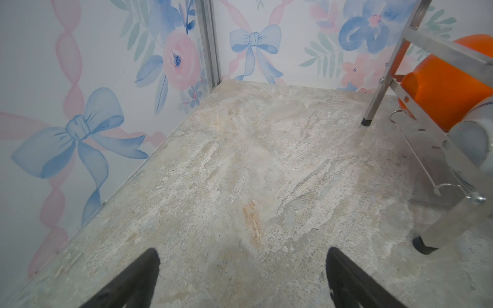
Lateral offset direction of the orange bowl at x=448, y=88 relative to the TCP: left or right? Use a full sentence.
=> To grasp the orange bowl at x=448, y=88, the jaws have to slide right.
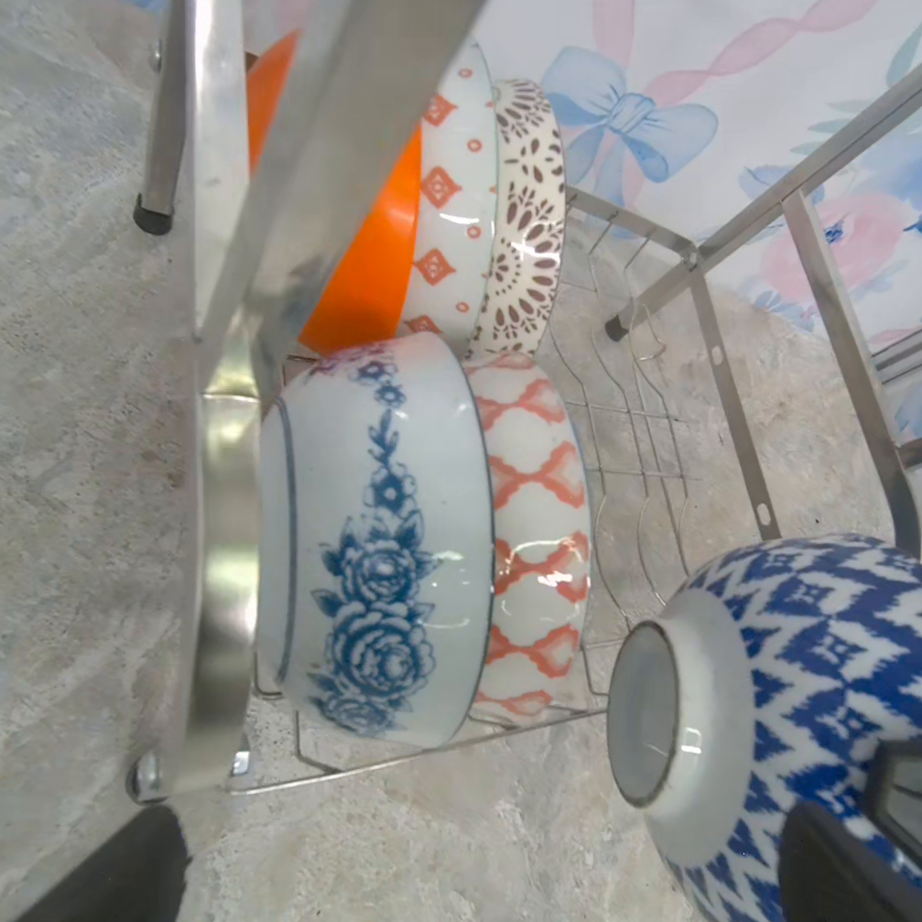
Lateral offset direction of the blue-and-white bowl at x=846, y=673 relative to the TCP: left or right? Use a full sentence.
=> To grasp the blue-and-white bowl at x=846, y=673, the jaws have to slide right.
